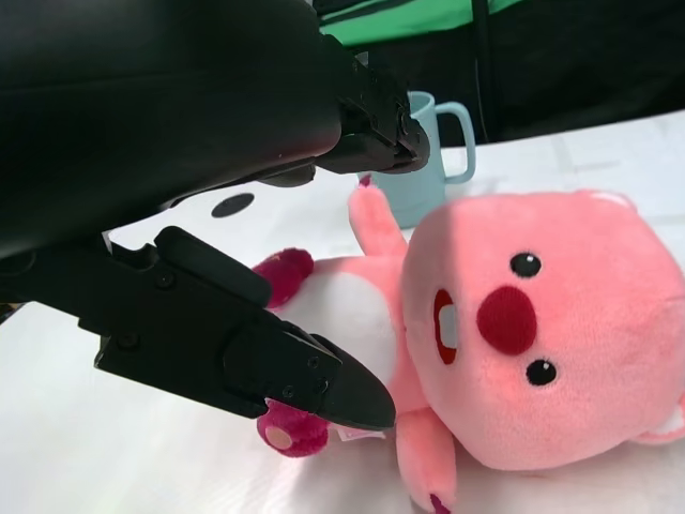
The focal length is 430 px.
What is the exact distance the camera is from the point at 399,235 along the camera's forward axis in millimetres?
222

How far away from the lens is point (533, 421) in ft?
0.49

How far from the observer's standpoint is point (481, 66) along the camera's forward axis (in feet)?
2.49

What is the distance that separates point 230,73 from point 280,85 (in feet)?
0.04

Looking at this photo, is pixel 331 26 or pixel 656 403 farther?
pixel 331 26

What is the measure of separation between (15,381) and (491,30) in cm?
81.3

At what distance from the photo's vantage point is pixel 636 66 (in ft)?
2.03

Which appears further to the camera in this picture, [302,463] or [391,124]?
[302,463]

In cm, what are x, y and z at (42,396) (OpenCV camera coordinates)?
(-24.8, 11.3, 34.0)

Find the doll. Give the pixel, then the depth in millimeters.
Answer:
(524, 353), 149 millimeters

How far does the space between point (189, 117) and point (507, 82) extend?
82.0 cm

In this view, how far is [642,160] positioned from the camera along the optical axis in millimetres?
358

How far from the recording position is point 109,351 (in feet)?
0.26

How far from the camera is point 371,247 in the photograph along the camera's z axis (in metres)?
0.22

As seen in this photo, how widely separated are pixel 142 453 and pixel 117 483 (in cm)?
2.0

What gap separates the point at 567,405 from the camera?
5.85 inches

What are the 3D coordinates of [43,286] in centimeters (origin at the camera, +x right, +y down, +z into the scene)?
(-5.2, 0.5, 7.1)

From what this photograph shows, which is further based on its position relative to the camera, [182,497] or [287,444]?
[182,497]
